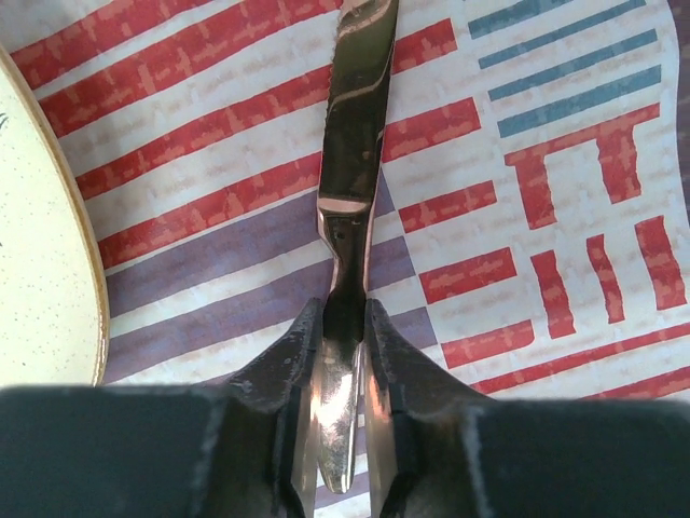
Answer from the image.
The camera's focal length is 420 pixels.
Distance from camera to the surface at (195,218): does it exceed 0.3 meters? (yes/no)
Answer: no
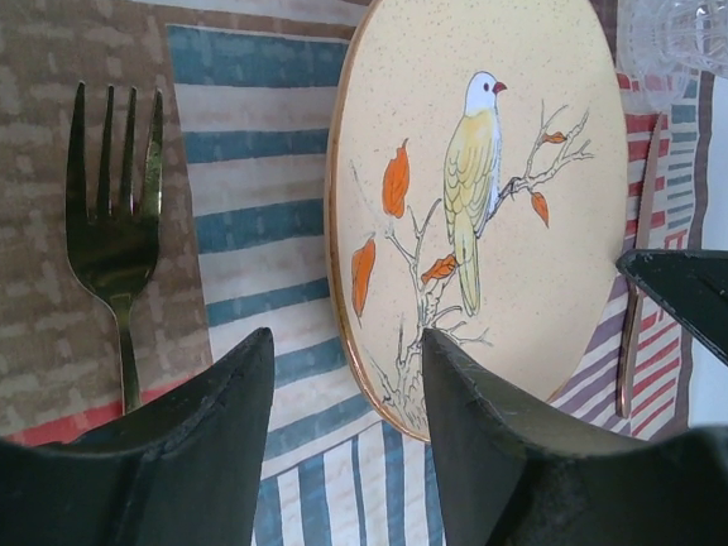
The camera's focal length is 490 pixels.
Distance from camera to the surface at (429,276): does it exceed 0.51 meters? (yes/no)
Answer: no
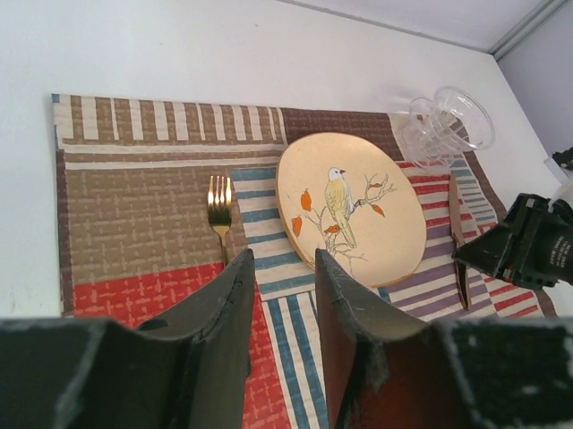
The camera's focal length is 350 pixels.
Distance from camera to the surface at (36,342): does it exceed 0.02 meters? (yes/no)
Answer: yes
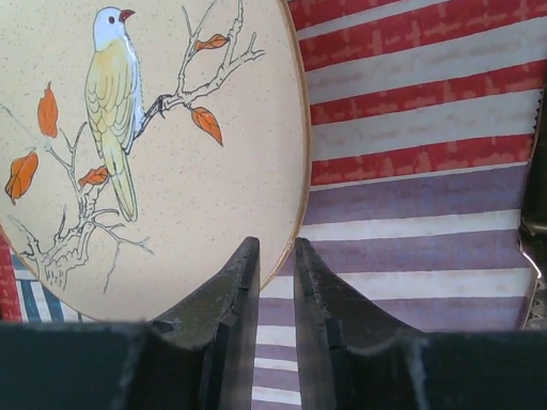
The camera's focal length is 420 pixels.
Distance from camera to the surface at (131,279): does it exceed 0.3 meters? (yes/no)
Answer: no
